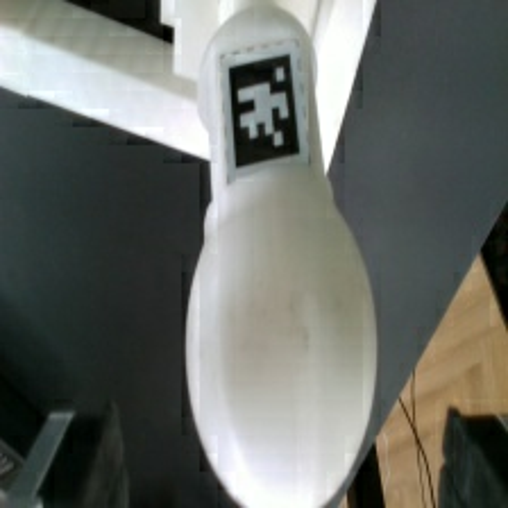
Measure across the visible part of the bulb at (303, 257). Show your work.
True size ~ 4.6 cm
Edges: (200, 257), (359, 257)
Size in pixels = 359 - 200 = 159 px
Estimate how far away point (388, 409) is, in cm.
37.4
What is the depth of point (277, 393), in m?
0.09
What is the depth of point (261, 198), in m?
0.10
